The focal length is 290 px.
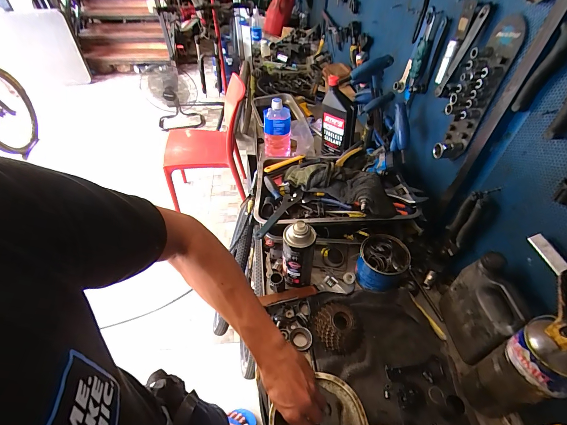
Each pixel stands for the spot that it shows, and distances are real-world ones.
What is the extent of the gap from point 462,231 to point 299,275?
341 mm

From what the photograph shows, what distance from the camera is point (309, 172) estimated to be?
0.703m

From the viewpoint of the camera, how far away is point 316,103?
1283 millimetres

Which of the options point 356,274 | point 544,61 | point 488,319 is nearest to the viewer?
point 544,61

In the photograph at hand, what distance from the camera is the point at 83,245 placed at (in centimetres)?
24.7

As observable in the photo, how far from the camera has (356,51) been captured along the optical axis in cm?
97.5

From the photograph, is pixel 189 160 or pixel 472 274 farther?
pixel 189 160

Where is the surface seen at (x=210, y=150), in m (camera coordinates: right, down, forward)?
(-0.433, -0.367, 1.692)

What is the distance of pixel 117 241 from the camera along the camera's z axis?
0.987 ft

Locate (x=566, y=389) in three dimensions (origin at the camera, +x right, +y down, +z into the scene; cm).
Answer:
(33.3, 20.8, 33.5)

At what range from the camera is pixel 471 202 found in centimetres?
53.5

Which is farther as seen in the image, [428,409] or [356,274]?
[356,274]

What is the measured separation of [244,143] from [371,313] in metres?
2.229

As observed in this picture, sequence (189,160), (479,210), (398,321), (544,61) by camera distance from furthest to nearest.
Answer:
(189,160) → (398,321) → (479,210) → (544,61)

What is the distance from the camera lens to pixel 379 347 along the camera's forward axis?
0.559 metres

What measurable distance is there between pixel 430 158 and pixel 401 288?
312 mm

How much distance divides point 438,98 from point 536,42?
0.665 feet

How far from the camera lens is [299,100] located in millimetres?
1274

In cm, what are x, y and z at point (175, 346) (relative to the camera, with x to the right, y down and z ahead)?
(-53.8, 66.6, 142.2)

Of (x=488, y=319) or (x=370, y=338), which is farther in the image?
(x=370, y=338)

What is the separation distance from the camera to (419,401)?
1.618 feet

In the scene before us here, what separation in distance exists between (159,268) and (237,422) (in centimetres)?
68.9

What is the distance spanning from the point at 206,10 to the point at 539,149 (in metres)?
1.894
